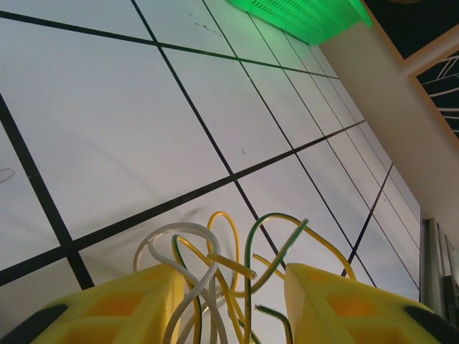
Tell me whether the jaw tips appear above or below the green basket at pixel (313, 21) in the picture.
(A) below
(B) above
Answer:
(A)
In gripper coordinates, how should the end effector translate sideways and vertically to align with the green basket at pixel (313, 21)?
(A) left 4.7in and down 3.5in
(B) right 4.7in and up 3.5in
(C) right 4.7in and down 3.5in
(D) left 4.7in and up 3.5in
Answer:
(B)
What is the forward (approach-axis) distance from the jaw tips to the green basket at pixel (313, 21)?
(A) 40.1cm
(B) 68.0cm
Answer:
(A)
